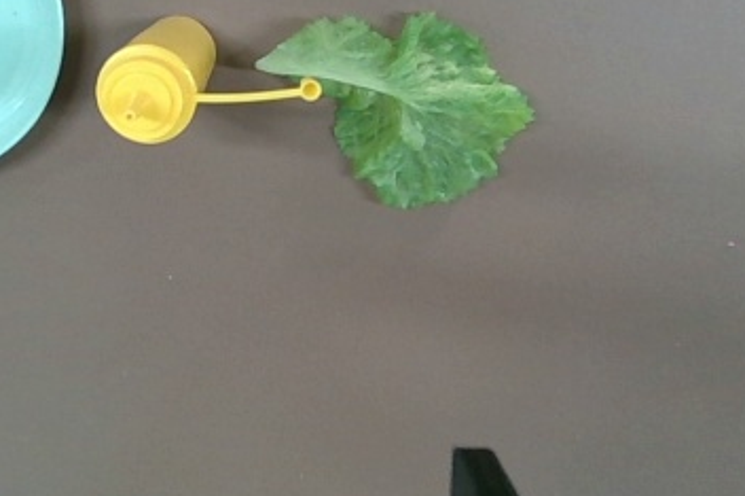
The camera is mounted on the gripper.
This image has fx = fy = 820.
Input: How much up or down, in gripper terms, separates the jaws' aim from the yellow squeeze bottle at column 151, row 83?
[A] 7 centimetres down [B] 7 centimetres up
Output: B
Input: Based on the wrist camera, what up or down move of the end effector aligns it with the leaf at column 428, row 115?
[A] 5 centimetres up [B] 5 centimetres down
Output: A
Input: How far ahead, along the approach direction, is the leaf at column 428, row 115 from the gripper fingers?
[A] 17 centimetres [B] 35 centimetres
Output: B
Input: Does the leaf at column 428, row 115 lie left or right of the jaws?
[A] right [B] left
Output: A
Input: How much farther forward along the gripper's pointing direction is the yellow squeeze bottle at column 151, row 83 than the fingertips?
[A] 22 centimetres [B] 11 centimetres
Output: A
